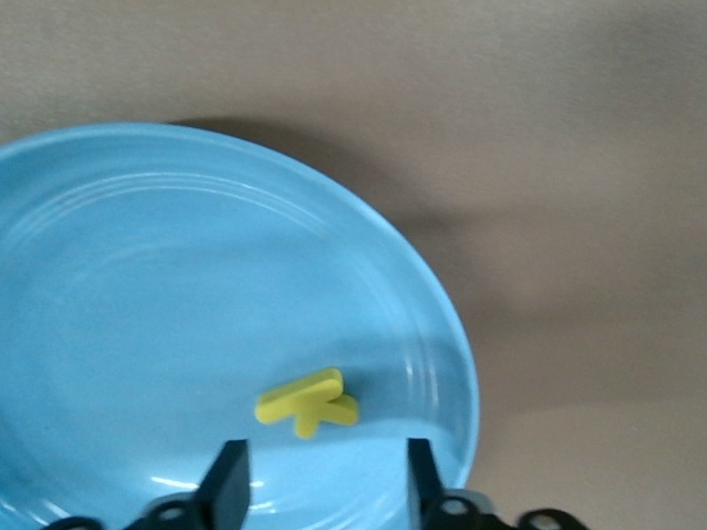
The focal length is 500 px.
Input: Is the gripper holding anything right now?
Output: No, its fingers are open with nothing between them.
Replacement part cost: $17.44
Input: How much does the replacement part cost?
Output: $17.44
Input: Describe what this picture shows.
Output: A small yellow object lies on a round blue plate on a beige surface, with two black gripper fingers at the bottom edge.
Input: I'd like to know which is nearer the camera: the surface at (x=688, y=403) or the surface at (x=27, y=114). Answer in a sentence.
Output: Of the surface at (x=688, y=403) and the surface at (x=27, y=114), the one in front from the camera's view is the surface at (x=27, y=114).
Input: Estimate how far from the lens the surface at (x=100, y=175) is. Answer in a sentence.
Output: The surface at (x=100, y=175) sits 14.6 cm from the camera.
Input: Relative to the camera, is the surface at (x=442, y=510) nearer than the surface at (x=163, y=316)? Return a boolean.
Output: True
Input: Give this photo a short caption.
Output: Yellow piece on a blue plate
